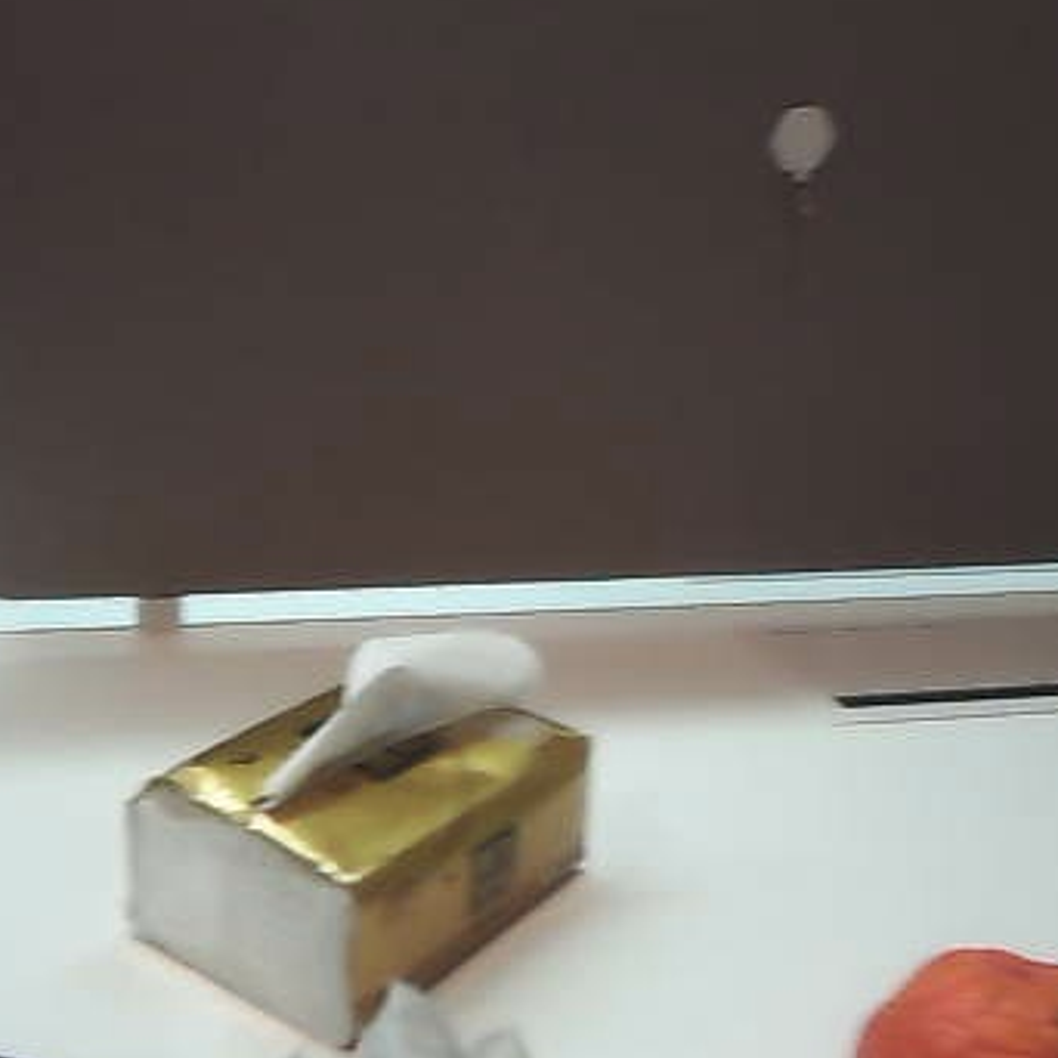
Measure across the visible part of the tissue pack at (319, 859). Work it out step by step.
Real size ≈ 14.6 cm
Endpoints: (181, 961), (523, 711)
Apparent size = sqrt((523 - 181)^2 + (961 - 711)^2) = 424 px
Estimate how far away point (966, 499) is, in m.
0.801
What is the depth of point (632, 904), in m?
0.511
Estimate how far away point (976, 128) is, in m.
0.713
